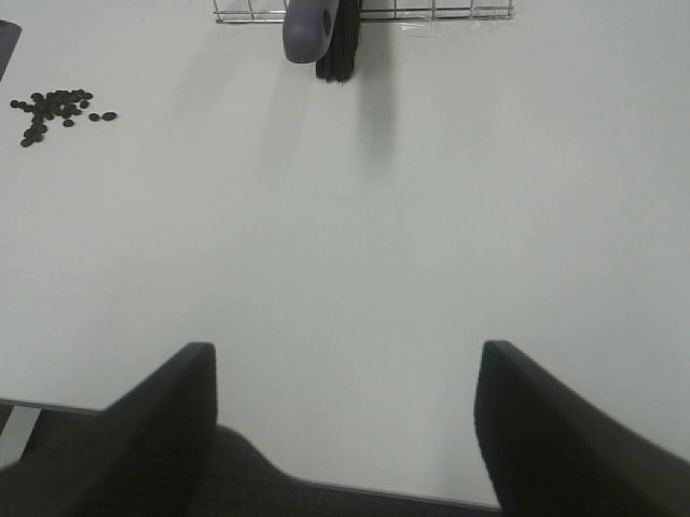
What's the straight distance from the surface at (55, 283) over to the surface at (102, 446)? Estimated: 37.7 centimeters.
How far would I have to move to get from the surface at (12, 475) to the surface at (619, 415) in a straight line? approx 33.3 centimeters
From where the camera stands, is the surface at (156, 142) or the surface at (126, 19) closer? the surface at (156, 142)
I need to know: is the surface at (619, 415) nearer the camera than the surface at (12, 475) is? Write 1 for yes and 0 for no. 0
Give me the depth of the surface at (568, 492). It's roughly 7.9 centimeters from the lens.
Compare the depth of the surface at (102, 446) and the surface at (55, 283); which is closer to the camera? The surface at (102, 446), it seems.
